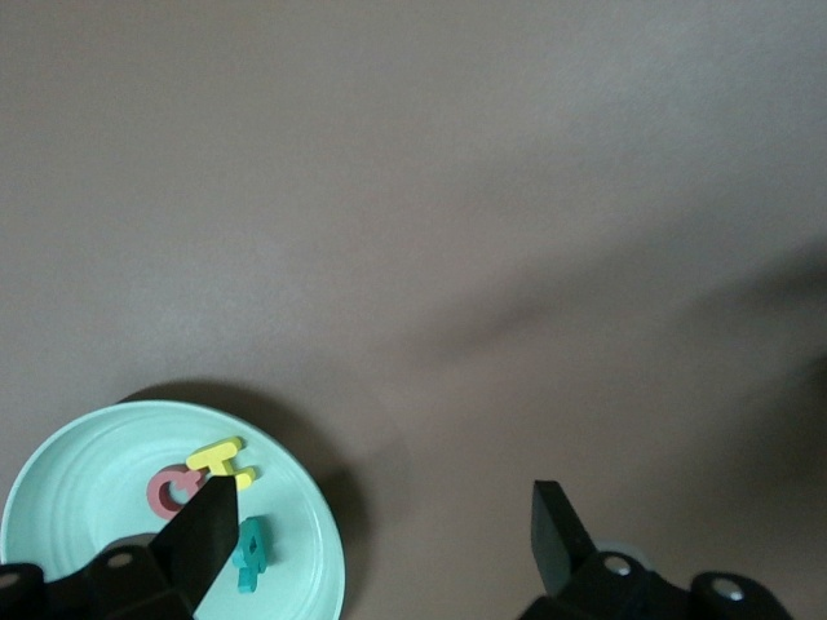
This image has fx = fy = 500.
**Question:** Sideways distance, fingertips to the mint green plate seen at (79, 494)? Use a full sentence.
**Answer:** The TCP must translate sideways to align with the mint green plate seen at (79, 494), by 193 mm to the left.

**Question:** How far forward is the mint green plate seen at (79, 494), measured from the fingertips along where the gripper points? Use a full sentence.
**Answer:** Counting only the direction the gripper points, the mint green plate seen at (79, 494) is ahead of the jaw tips by 128 mm.

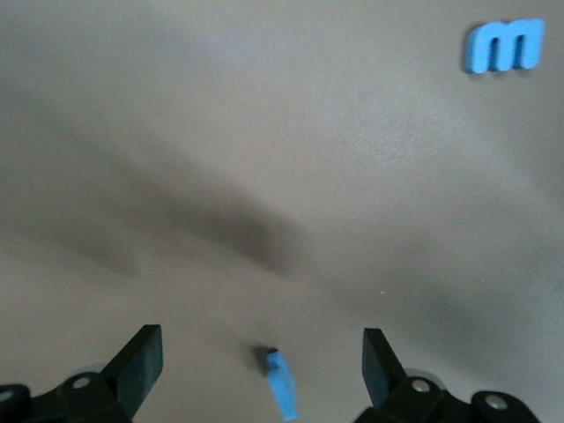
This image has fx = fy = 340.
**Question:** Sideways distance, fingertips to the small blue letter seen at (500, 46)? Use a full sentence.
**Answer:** The TCP must translate sideways to align with the small blue letter seen at (500, 46), by 124 mm to the right.

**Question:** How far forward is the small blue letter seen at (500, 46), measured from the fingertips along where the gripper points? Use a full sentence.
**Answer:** Counting only the direction the gripper points, the small blue letter seen at (500, 46) is ahead of the jaw tips by 28 mm.

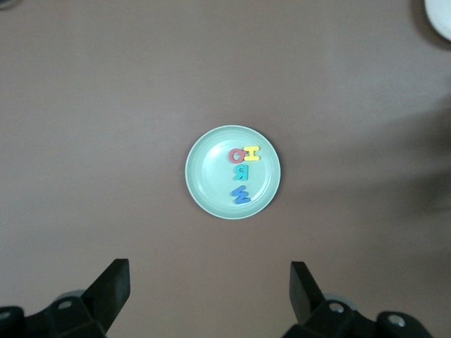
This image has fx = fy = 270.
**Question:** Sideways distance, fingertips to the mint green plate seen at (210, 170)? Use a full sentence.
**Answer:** The TCP must translate sideways to align with the mint green plate seen at (210, 170), by 28 mm to the left.

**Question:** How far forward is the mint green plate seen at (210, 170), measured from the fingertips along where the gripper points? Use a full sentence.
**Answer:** Counting only the direction the gripper points, the mint green plate seen at (210, 170) is ahead of the jaw tips by 433 mm.

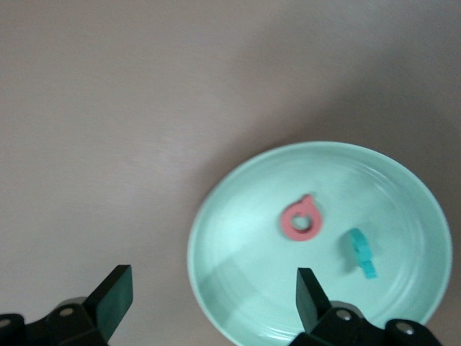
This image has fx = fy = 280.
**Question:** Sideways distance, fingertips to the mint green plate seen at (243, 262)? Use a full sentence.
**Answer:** The TCP must translate sideways to align with the mint green plate seen at (243, 262), by 20 mm to the right.

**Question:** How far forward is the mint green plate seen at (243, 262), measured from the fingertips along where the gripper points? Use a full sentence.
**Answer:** Counting only the direction the gripper points, the mint green plate seen at (243, 262) is ahead of the jaw tips by 80 mm.

